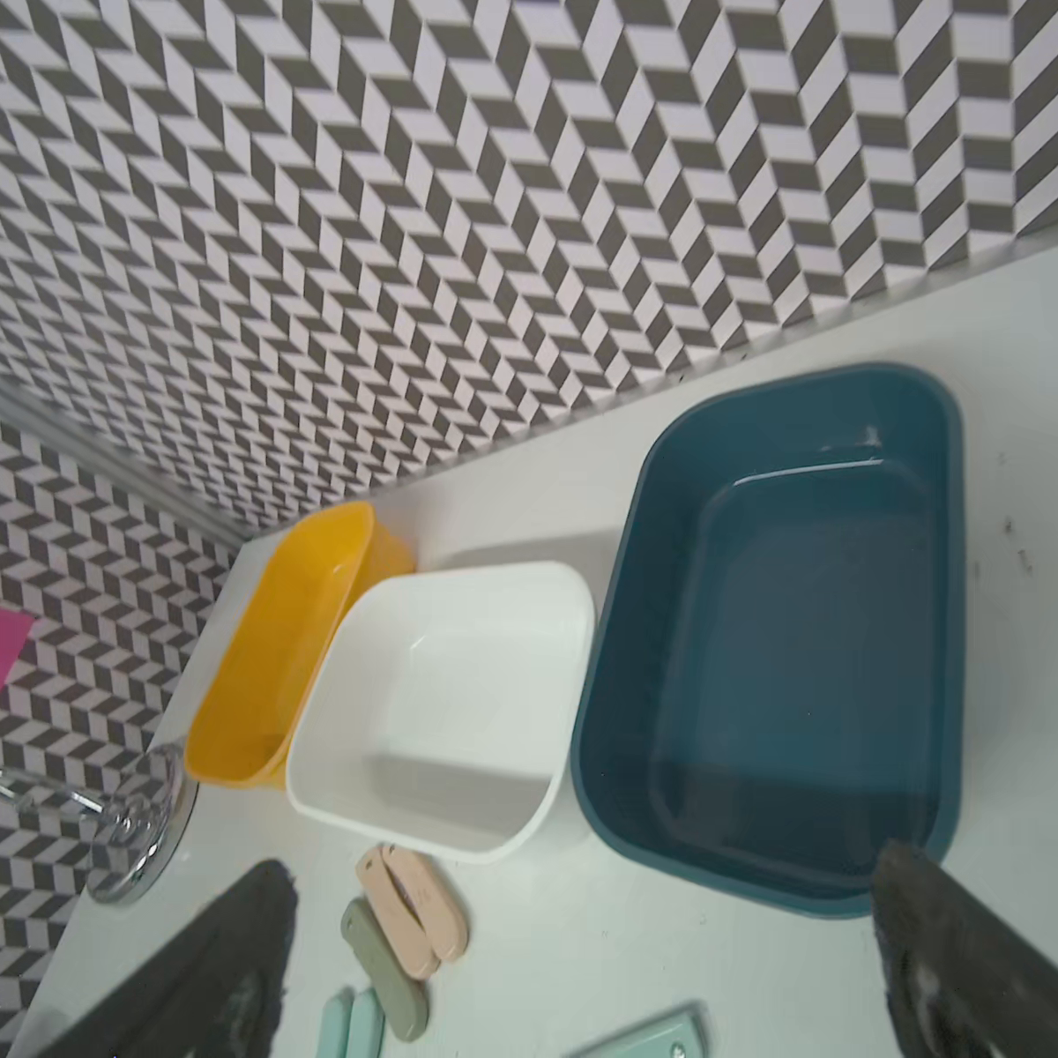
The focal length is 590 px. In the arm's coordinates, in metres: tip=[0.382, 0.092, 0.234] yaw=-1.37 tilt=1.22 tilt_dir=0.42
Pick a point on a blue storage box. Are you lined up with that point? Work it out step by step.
Blue storage box: pixel (770, 711)
Going straight down, the gripper lands at: (821, 999)
Gap right in the image ≈ 0.009 m, after correcting for the viewing angle (in raw pixels, the point is left of the landing spot)
Gap up in the image ≈ 0.111 m
Image right, in the arm's axes = (cos(yaw), sin(yaw)) = (cos(-1.37), sin(-1.37)) = (0.199, -0.980)
Image up, in the arm's axes = (-sin(yaw), cos(yaw)) = (0.980, 0.199)
Move = gap right × image right + gap up × image up = 0.009 × (0.199, -0.980) + 0.111 × (0.980, 0.199) = (0.111, 0.013) m
New position = tip + move = (0.382, 0.092) + (0.111, 0.013) = (0.493, 0.105) m
Distance to move = √(0.111² + 0.013²) = 0.112 m
Lined up (within 0.02 m)? 0.112 ≥ 0.02, so no
